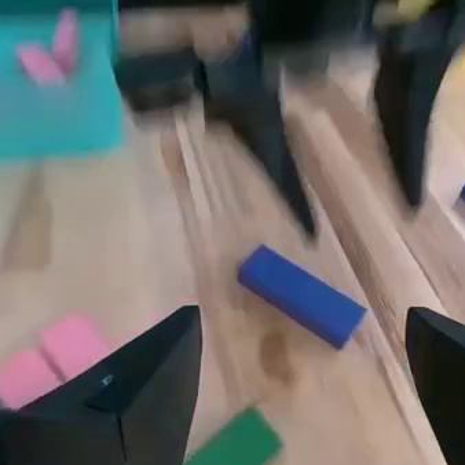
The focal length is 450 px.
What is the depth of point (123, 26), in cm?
48.2
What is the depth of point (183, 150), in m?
0.351
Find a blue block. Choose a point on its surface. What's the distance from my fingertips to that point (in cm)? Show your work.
Where the fingertips would meet: pixel (318, 324), depth ≈ 10.9 cm
Blue block: pixel (317, 307), depth ≈ 24.7 cm
Ahead = object depth − fingertip depth = 24.7 − 10.9 = 13.8 cm
Right of the fingertips ≈ 1.3 cm
Down from the fingertips ≈ 1.4 cm
Straight-line distance = √(ahead² + right² + down²) = √(13.8² + 1.3² + 1.4²) = 13.9 cm
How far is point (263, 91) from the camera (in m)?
0.181
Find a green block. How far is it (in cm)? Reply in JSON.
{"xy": [234, 454], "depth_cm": 19.5}
